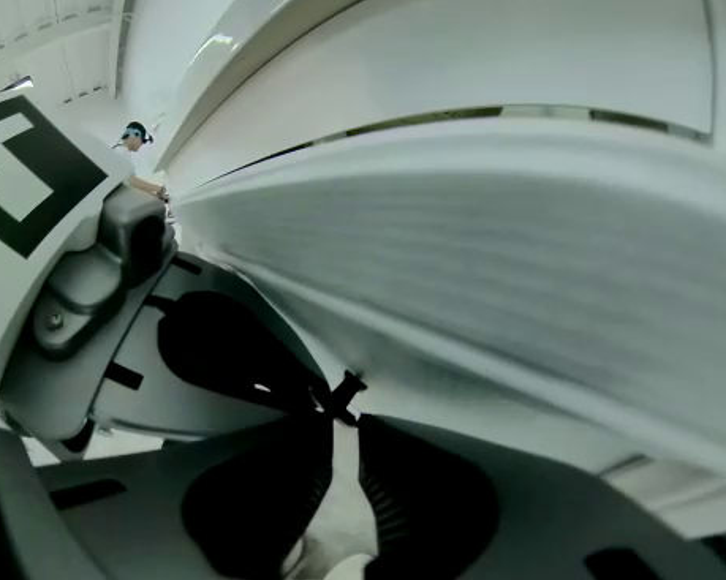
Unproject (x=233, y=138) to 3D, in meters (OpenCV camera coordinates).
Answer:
(-0.166, -0.199, 0.257)

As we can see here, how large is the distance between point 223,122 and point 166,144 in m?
0.197

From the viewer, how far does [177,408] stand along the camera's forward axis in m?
0.063

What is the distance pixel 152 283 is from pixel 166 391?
0.168 ft

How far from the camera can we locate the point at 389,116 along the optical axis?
5.74 inches

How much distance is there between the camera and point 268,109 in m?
0.200

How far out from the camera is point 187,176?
1.353 ft

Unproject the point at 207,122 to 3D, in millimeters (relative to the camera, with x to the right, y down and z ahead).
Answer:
(-225, -251, 272)

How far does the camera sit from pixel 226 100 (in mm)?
225

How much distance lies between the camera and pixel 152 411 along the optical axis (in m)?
0.057

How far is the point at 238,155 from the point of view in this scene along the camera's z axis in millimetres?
272

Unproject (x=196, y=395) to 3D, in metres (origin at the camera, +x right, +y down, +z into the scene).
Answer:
(-0.059, 0.038, 0.070)

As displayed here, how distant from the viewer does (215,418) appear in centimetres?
6.9

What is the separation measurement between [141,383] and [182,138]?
462mm

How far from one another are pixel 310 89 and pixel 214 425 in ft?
0.771

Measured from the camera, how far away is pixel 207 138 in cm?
29.2
